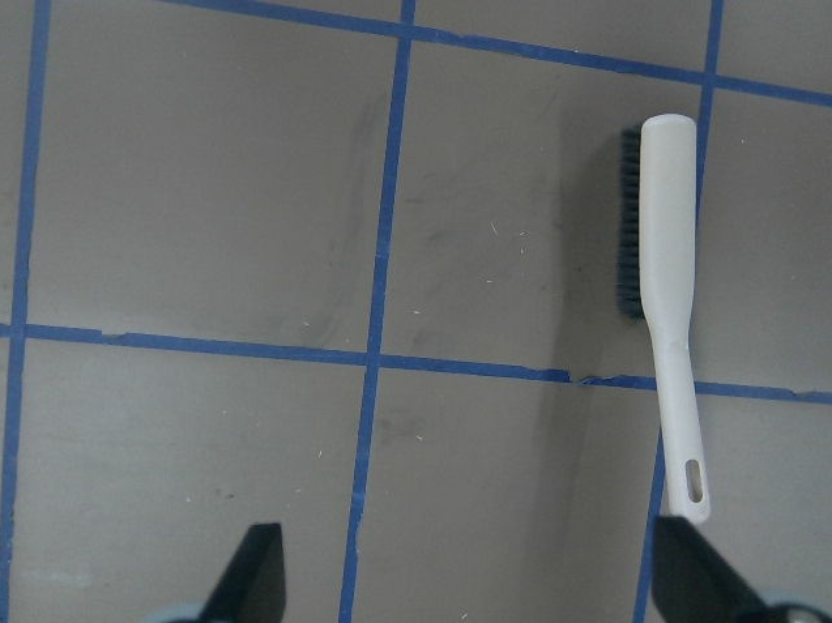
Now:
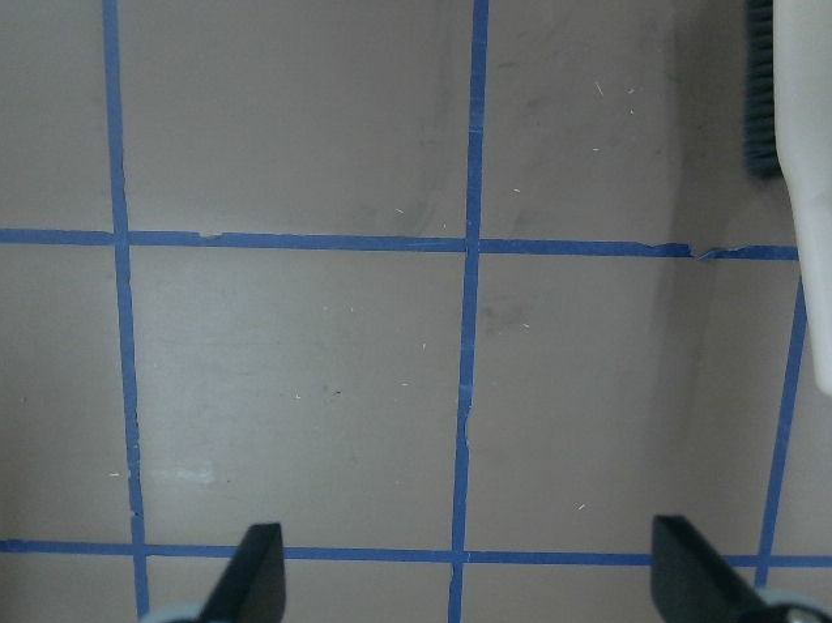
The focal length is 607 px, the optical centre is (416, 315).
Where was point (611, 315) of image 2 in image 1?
[498, 432]
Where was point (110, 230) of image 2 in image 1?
[7, 322]
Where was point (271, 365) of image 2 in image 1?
[163, 466]
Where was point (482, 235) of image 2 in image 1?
[382, 351]
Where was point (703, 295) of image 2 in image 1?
[580, 418]
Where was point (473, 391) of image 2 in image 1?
[365, 499]
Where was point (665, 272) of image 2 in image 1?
[547, 394]
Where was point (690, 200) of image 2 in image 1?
[570, 332]
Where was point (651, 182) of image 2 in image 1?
[536, 313]
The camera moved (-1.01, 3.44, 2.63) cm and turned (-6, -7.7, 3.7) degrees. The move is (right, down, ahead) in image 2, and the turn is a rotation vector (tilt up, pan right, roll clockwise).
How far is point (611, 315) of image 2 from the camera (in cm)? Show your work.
In image 1: (498, 432)
Lens distortion: small
Without the rotation = (498, 432) rotated by (6, 7.7, -3.7) degrees = (587, 361)
Shift in y = 361 - 315 = 46 px
Pixels from centre = 361 - 315 = 46 px
Depth = (focal length * move down - pixels from centre * move ahead) / shift = (607 * 3.44 - 46 * 2.63) / 46 = (2088.08 - 120.98) / 46 = 1967.1 / 46 = 42.8 cm
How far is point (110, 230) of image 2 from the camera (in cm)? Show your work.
In image 1: (7, 322)
Lens distortion: small
Without the rotation = (7, 322) rotated by (6, 7.7, -3.7) degrees = (115, 282)
Shift in y = 282 - 230 = 52 px
Pixels from centre = 282 - 315 = -33 px
Depth = (focal length * move down - pixels from centre * move ahead) / shift = (607 * 3.44 - (-33) * 2.63) / 52 = (2088.08 - (-86.79)) / 52 = 2174.87 / 52 = 41.8 cm
